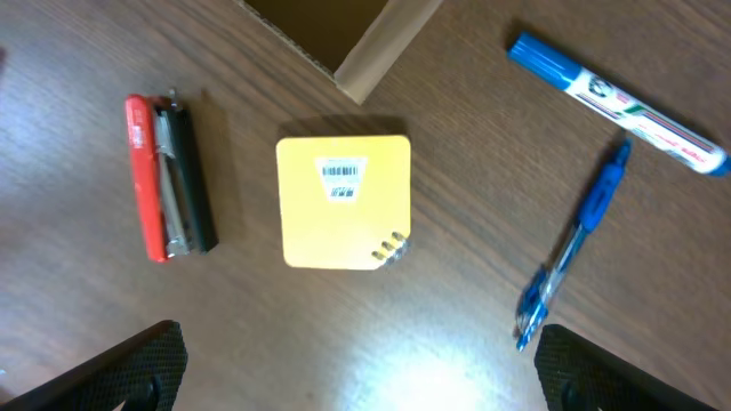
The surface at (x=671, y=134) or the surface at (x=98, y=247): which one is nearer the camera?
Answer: surface at (x=671, y=134)
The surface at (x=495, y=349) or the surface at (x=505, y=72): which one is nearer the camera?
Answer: surface at (x=505, y=72)
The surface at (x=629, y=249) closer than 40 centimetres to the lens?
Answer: Yes
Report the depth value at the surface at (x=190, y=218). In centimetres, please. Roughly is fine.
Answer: 23
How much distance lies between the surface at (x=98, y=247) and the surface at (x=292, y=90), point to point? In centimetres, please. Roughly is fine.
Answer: 18
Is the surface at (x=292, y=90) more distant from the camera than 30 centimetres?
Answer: No
